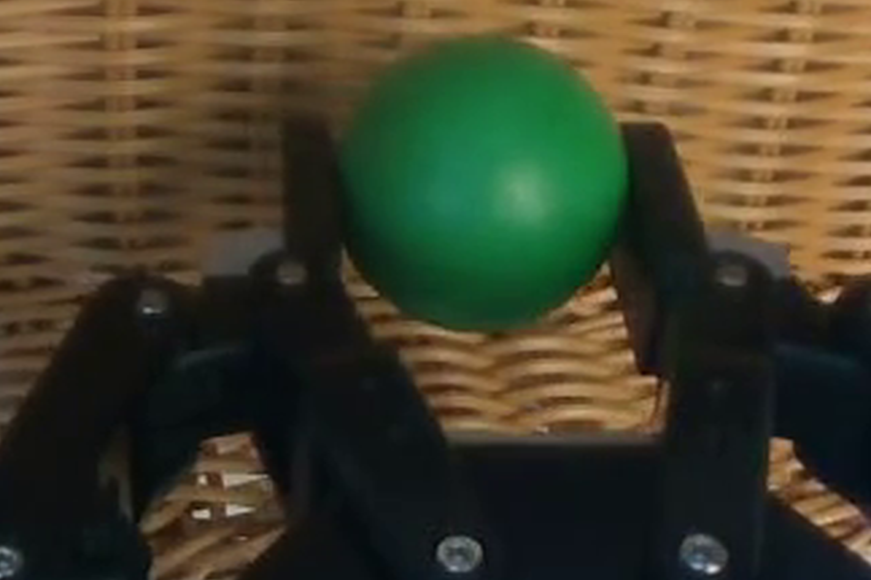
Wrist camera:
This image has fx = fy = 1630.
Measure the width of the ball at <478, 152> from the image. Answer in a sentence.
The width across the ball at <478, 152> works out to 3.5 cm.
